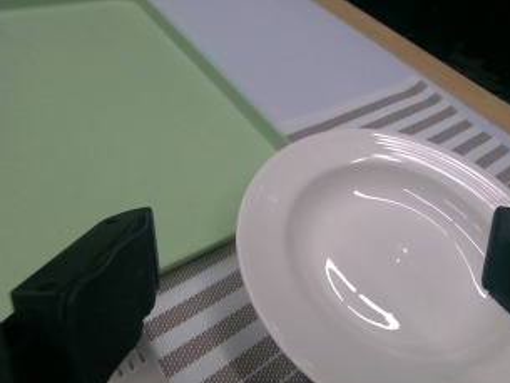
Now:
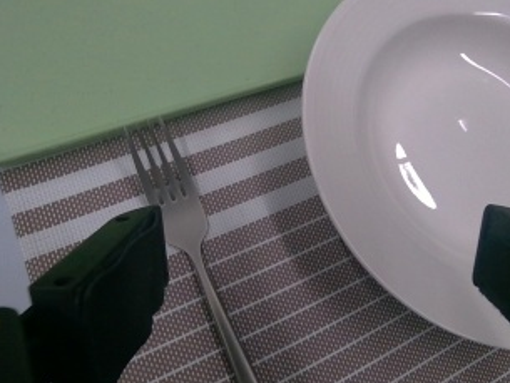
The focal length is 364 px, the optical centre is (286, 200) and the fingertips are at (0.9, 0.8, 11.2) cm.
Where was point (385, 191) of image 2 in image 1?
[326, 312]
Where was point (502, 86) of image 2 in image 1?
[398, 206]
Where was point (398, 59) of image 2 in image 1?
[310, 205]
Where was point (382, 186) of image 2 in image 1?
[323, 309]
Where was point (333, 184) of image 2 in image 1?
[276, 315]
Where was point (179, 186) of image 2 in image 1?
[138, 354]
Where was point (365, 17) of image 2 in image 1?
[275, 180]
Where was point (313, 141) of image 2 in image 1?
[252, 281]
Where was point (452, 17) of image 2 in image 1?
[341, 168]
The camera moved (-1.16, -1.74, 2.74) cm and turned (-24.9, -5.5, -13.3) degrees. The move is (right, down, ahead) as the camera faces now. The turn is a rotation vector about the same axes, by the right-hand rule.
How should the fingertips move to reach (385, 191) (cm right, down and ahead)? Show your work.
Same point in image 1: (326, 312)
Lens distortion: small
Corrected for the turn = (326, 312) rotated by (24.9, 5.5, 13.3) degrees = (352, 162)
Shift in x = 352 − 385 = -33 px
Pixels from centre = 352 − 286 = 66 px
Depth = (focal length × move right − pixels from centre × move ahead) / shift = (364 × (-1.16) − 66 × 2.74) / (-33) = (-422.24 − 180.84) / (-33) = -603.08 / (-33) = 18.3 cm
Right of the camera = (x − centre x) × depth / focal length = (385 − 286) × 18.3 / 364 = 5.0 cm
Down from the camera = (y − centre y) × depth / focal length = (191 − 200) × 18.3 / 364 = -0.5 cm
Offset = (right, down, depth) − fingertips = (5.0, -0.5, 18.3) − (0.9, 0.8, 11.2) = (4.1, -1.3, 7.1) cm
Would the fingertips close on that exact spot? no
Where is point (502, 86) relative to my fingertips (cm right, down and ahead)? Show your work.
Same point in image 1: (398, 206)
Lens distortion: small
Corrected for the turn = (398, 206) rotated by (24.9, 5.5, 13.3) degrees = (463, 72)
Shift in x = 463 − 502 = -39 px
Pixels from centre = 463 − 286 = 177 px
Depth = (focal length × move right − pixels from centre × move ahead) / shift = (364 × (-1.16) − 177 × 2.74) / (-39) = (-422.24 − 484.98) / (-39) = -907.22 / (-39) = 23.3 cm
Right of the camera ≈ 14.0 cm
Down from the camera ≈ -7.4 cm
Offset = (right, down, depth) − fingertips = (14.0, -7.4, 23.3) − (0.9, 0.8, 11.2) = (13.1, -8.2, 12.1) cm
Would the fingertips close on that exact spot? no
